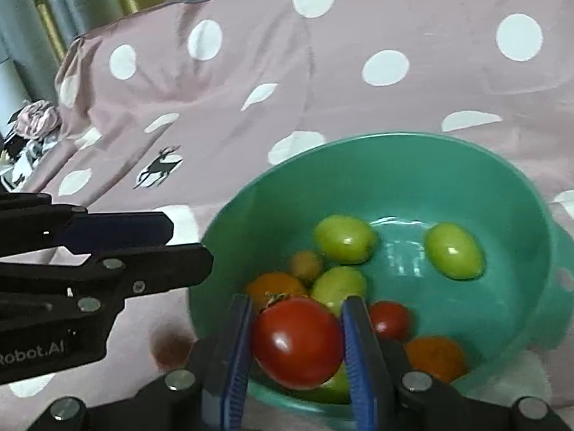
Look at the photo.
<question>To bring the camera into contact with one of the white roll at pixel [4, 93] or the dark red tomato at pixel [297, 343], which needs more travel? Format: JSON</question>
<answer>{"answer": "the white roll"}</answer>
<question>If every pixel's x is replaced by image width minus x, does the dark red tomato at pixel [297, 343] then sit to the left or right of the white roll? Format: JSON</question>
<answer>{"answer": "left"}</answer>
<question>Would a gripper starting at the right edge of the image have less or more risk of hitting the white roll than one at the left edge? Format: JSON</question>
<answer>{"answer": "less"}</answer>
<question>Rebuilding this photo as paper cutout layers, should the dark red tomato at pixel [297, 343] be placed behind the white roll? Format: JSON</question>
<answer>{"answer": "no"}</answer>
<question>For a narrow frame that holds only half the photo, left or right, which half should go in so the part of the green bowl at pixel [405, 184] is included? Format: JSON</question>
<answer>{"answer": "right"}</answer>
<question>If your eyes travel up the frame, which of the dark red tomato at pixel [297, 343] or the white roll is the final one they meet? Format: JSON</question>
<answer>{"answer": "the white roll"}</answer>
